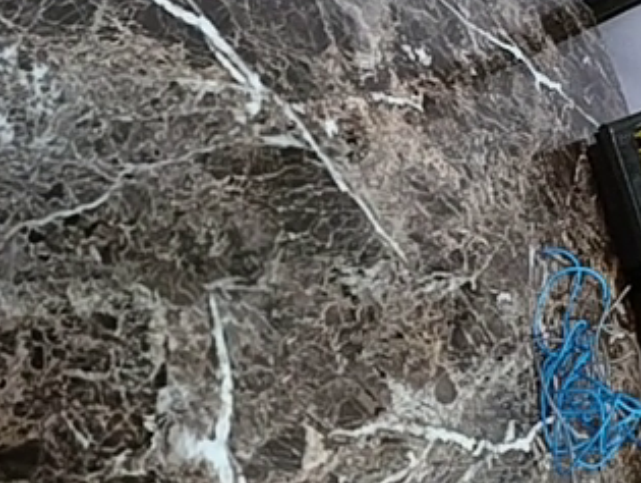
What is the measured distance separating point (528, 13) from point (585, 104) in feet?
0.32

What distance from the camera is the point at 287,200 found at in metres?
0.24

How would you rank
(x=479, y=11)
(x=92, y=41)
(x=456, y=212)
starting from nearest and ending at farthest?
(x=92, y=41) → (x=456, y=212) → (x=479, y=11)

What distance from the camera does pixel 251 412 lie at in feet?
0.68

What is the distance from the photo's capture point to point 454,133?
35.8 cm

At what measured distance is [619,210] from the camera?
50.2cm

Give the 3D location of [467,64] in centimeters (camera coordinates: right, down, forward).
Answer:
(8.8, -10.2, 39.8)

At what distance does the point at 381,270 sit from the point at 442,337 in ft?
0.15

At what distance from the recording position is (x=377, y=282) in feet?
0.89

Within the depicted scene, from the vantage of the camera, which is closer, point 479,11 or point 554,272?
point 554,272

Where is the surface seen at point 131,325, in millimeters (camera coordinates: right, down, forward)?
(-51, 23, 183)

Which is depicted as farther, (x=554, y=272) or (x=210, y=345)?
(x=554, y=272)

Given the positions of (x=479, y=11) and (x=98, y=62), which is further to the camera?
(x=479, y=11)

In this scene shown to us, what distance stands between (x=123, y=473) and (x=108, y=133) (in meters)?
0.10

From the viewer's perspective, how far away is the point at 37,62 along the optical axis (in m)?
0.18

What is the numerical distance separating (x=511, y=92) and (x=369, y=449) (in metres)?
0.28

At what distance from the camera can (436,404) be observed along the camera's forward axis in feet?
0.92

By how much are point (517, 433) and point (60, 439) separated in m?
0.24

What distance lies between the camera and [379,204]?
0.941 feet

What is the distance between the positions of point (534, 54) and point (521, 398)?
11.07 inches

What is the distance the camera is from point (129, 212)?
193 millimetres

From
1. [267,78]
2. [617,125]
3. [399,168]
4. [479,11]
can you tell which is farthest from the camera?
[617,125]

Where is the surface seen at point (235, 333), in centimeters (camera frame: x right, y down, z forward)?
(-2.6, 2.8, 21.0)
